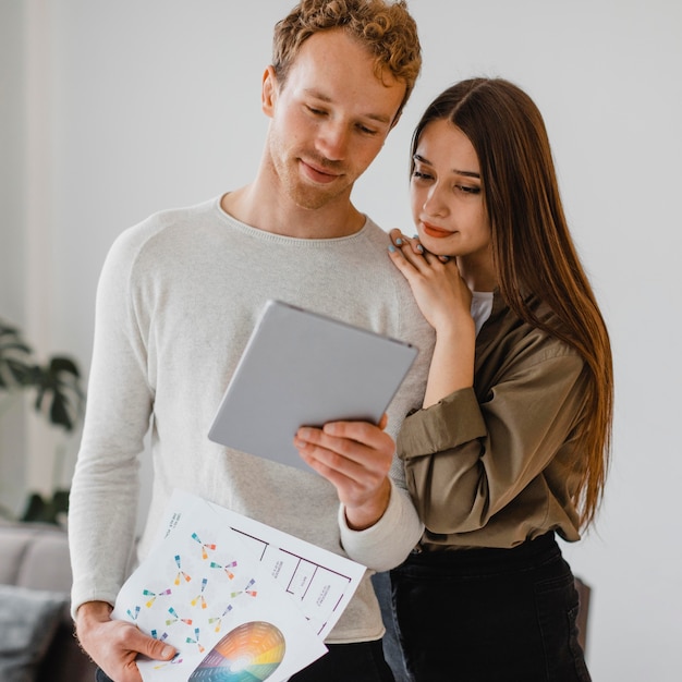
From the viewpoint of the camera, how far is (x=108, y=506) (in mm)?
1274

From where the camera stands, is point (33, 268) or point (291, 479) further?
point (33, 268)

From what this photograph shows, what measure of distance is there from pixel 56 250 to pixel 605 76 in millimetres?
1950

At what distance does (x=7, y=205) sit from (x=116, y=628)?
2281 millimetres

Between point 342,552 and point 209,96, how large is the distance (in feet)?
6.75

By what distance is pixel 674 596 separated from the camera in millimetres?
2400

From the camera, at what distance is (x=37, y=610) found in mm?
2191

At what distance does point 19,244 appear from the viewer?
10.4ft

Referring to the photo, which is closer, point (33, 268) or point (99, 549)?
point (99, 549)

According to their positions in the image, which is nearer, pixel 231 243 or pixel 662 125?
pixel 231 243

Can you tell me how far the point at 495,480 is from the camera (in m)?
1.29

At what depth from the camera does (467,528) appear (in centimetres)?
131

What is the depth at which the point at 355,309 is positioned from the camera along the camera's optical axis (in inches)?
48.9

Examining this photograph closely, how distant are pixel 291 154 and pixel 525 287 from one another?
43 centimetres

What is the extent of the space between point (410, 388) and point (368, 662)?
38 centimetres

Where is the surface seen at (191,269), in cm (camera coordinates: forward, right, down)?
(123, -20, -10)

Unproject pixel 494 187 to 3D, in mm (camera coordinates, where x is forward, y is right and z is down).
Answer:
(1377, 230, -230)

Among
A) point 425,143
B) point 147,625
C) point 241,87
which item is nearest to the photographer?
point 147,625

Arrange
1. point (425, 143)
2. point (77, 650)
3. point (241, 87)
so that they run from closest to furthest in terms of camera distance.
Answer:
point (425, 143) < point (77, 650) < point (241, 87)

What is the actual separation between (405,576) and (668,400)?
1212mm

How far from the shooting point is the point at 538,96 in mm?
2438

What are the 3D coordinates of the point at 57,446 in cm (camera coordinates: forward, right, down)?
(333, -103, 38)

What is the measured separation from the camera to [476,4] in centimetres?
251
